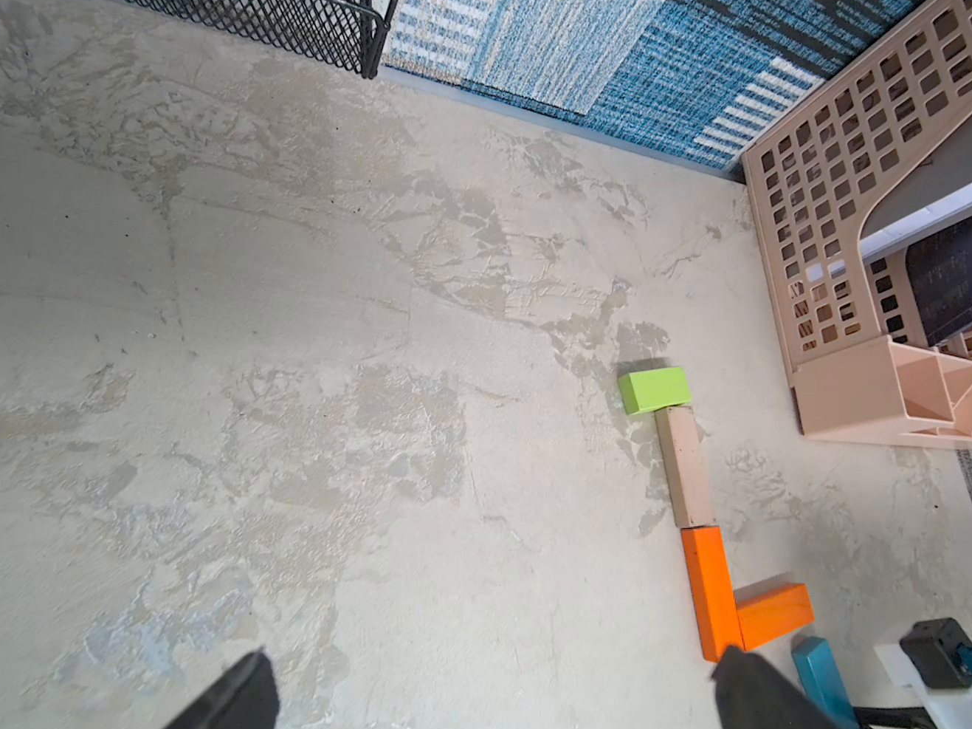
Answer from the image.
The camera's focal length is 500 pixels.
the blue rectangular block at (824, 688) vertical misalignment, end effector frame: 0.293 m down
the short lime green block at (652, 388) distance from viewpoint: 0.394 m
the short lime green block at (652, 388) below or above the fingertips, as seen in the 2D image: above
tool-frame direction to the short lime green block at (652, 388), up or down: down
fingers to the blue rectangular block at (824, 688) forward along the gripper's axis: 0.199 m
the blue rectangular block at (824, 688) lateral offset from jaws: 0.252 m to the right
